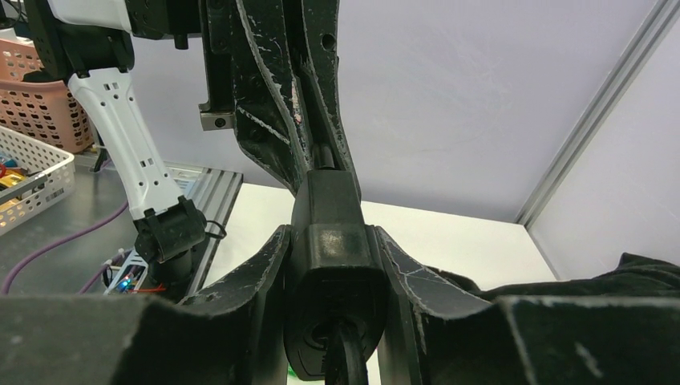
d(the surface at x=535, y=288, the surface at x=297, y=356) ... 513 millimeters
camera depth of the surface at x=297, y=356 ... 109 millimeters
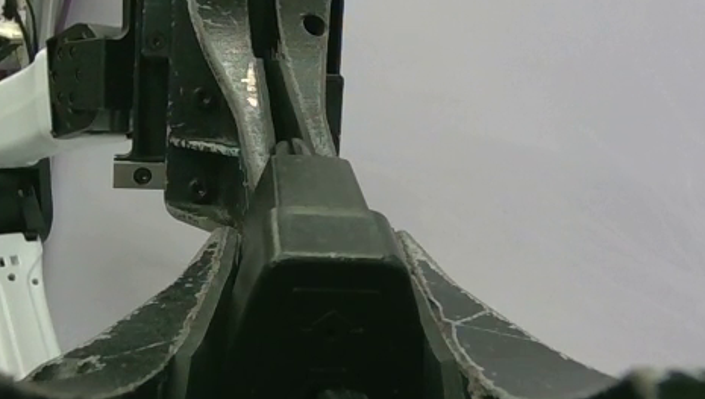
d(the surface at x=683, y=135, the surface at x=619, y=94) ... 69 millimeters
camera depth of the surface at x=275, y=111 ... 178 millimeters
